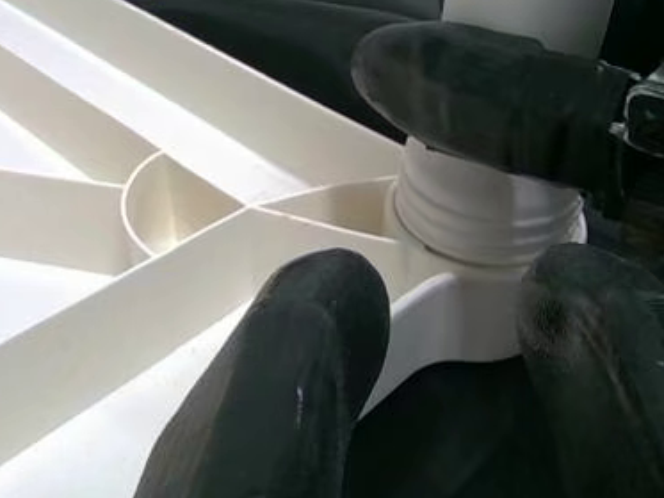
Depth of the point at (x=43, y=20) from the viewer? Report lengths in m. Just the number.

0.277

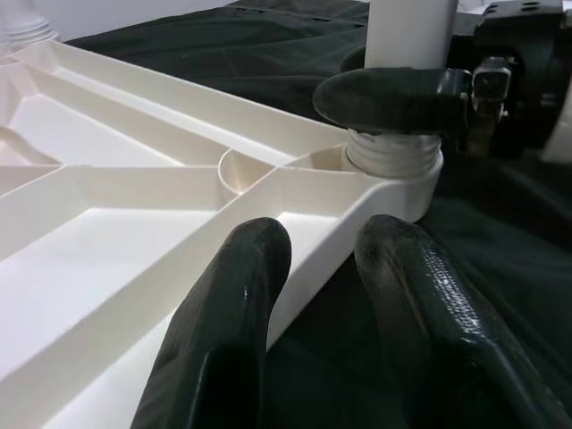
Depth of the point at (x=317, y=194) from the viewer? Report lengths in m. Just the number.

0.180

